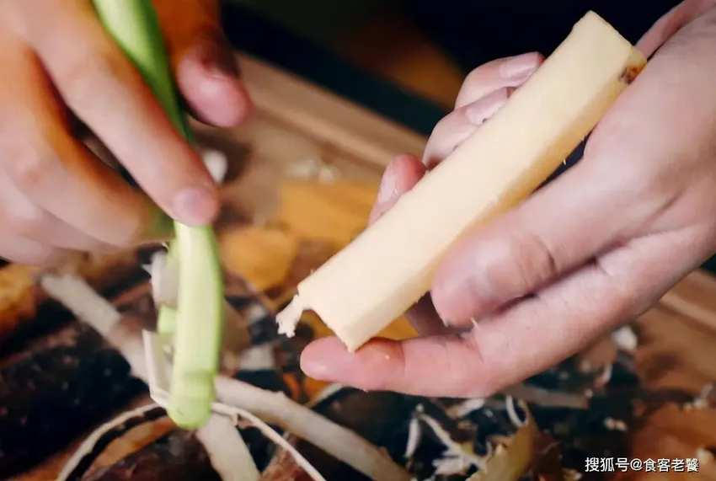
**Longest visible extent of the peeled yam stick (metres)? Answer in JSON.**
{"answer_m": 0.110}

